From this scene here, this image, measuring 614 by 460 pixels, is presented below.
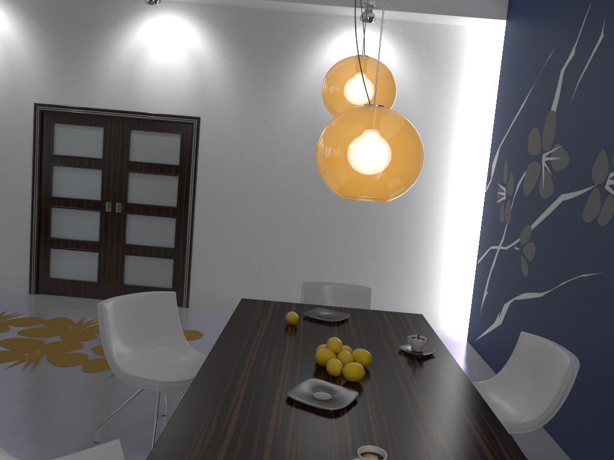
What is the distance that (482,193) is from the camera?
5.62 metres

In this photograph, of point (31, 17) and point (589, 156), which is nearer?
point (589, 156)

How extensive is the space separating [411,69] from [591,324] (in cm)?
329

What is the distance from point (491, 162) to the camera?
17.0ft

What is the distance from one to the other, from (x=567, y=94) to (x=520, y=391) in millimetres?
2104

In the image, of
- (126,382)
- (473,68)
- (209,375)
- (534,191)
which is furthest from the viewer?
(473,68)

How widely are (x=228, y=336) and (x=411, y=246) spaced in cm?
350

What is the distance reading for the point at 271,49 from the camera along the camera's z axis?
5.49 metres

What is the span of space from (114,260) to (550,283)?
433 centimetres

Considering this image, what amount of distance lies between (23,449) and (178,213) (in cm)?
319

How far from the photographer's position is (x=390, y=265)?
5.72 metres

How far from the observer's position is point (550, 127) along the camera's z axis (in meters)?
3.92

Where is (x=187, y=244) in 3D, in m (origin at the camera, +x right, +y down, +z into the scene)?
(-1.29, 0.16, 5.73)

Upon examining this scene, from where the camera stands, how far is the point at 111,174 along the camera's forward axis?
5.69 meters

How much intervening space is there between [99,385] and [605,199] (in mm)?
3476

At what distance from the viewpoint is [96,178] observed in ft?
18.8

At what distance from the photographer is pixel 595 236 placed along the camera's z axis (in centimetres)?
318

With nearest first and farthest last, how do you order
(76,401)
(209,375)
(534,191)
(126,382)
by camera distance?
(209,375)
(126,382)
(76,401)
(534,191)

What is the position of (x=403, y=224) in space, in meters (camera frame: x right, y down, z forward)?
(1.03, -0.06, 5.67)

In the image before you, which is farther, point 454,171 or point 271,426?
point 454,171

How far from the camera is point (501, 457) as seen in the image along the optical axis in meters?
1.63

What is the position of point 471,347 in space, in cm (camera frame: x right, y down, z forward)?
(164, 117, 529)

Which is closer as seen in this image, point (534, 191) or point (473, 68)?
point (534, 191)
